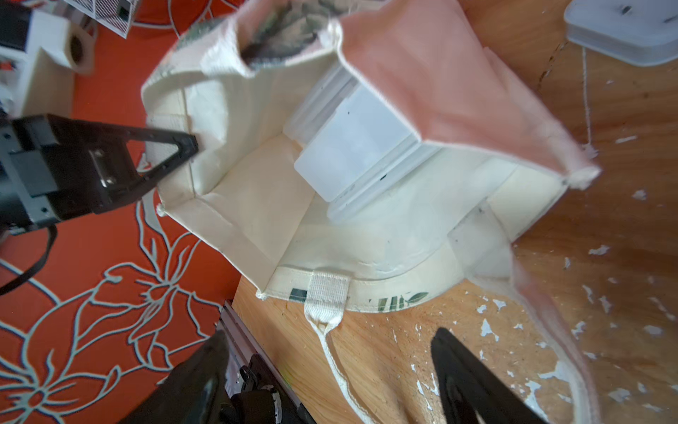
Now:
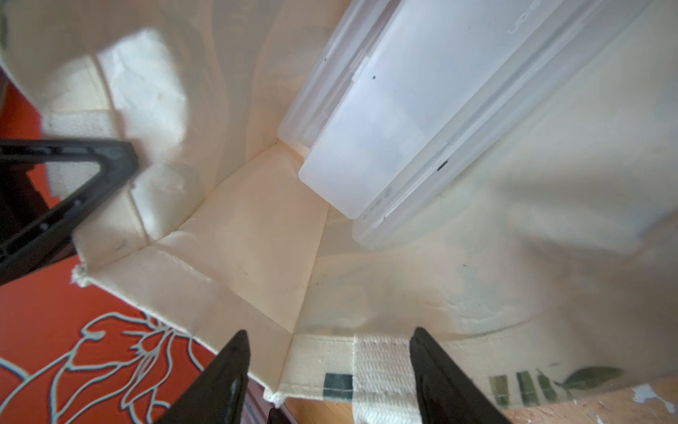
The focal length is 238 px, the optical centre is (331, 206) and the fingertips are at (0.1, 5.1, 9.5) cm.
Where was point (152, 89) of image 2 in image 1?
[210, 106]
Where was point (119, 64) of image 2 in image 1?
[194, 91]
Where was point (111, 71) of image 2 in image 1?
[189, 94]
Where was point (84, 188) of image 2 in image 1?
[168, 159]
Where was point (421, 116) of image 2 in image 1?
[376, 142]
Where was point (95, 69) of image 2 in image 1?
[181, 93]
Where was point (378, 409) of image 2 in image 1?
[317, 307]
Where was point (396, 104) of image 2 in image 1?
[362, 132]
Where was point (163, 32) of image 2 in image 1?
[222, 79]
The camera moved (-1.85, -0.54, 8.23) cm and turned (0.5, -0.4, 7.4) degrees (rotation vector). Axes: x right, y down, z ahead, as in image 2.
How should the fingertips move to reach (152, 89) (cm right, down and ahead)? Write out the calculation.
In image 1: (210, 106)
Lens distortion: small
With the camera's turn undone = (210, 106) rotated by (-0.5, 0.4, -7.4) degrees = (201, 125)
Disparity in x = 201 - 152 = 49 px
Pixels from centre = 201 - 331 = -130 px
Depth = (focal length · move right - pixels from centre · move ahead) / disparity = (238 · (-1.85) - (-130) · 8.23) / 49 = (-440.3 - (-1069.9)) / 49 = 629.6 / 49 = 12.8 cm
Right of the camera ≈ -9.6 cm
Down from the camera ≈ -5.9 cm
From the fingertips = (right, down, depth) - fingertips = (-9.6, -5.9, 12.8) - (0.1, 5.1, 9.5) = (-9.7, -11.0, 3.3) cm
Would closing now pinch that exact spot? no
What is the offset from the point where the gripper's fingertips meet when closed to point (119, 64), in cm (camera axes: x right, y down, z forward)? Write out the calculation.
In image 1: (194, 91)
Lens distortion: small
With the camera's turn undone = (194, 91) rotated by (-0.5, 0.4, -7.4) degrees = (183, 112)
Disparity in x = 183 - 119 = 64 px
Pixels from centre = 183 - 331 = -148 px
Depth = (focal length · move right - pixels from centre · move ahead) / disparity = (238 · (-1.85) - (-148) · 8.23) / 64 = (-440.3 - (-1218.04)) / 64 = 777.74 / 64 = 12.2 cm
Right of the camera ≈ -10.9 cm
Down from the camera ≈ -6.8 cm
From the fingertips = (right, down, depth) - fingertips = (-10.9, -6.8, 12.2) - (0.1, 5.1, 9.5) = (-11.0, -11.9, 2.7) cm
Would closing now pinch that exact spot? no
